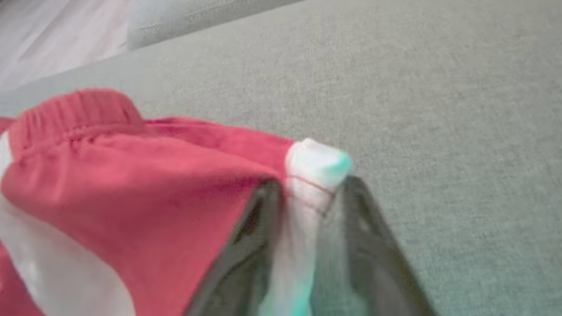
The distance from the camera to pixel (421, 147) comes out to 18.3cm.
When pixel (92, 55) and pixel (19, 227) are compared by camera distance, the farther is pixel (92, 55).
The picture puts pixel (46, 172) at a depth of 10.4cm.
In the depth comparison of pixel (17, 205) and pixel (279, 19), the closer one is pixel (17, 205).
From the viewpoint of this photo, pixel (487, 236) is 14.6cm away.
